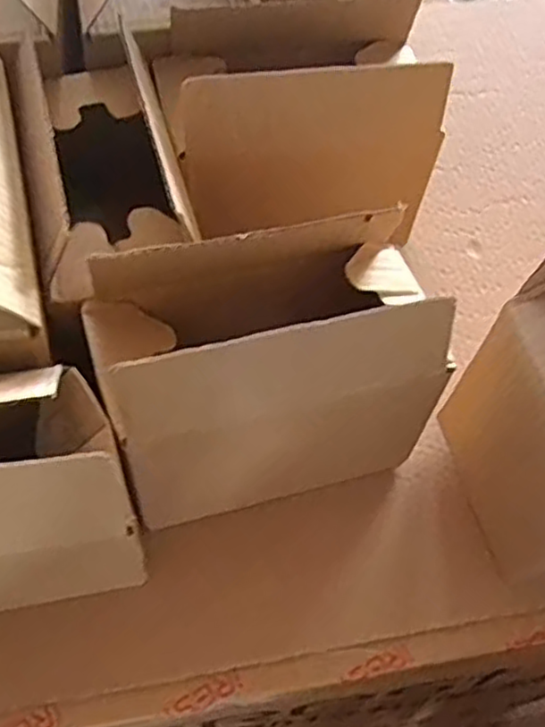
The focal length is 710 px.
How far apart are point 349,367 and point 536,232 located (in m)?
0.349

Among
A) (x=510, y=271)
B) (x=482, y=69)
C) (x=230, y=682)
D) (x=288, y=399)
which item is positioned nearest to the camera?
(x=288, y=399)

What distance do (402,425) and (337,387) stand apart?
70 millimetres

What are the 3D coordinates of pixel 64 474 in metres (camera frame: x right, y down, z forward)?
(-0.096, 0.051, 0.328)

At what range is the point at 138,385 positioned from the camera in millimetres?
362

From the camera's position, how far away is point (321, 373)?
15.46 inches

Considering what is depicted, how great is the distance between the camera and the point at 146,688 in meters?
0.442

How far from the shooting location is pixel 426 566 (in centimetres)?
49.2

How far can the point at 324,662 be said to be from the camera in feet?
1.510

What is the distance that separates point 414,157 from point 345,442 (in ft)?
0.740

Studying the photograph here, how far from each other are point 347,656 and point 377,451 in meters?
0.134

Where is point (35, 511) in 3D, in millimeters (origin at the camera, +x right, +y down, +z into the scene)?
(-111, 69, 335)

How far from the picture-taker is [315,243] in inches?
16.42

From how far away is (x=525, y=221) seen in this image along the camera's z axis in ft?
2.176

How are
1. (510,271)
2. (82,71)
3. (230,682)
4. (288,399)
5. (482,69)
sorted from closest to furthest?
(288,399) → (230,682) → (82,71) → (510,271) → (482,69)

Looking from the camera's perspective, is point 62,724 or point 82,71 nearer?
point 62,724

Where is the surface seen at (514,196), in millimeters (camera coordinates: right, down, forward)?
(230, -159, 676)

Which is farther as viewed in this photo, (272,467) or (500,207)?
(500,207)

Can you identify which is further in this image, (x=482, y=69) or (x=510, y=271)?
(x=482, y=69)

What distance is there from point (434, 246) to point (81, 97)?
324mm

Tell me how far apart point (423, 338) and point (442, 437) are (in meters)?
0.168

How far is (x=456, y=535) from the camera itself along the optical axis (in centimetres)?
50.1

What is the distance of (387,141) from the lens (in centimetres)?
52.8
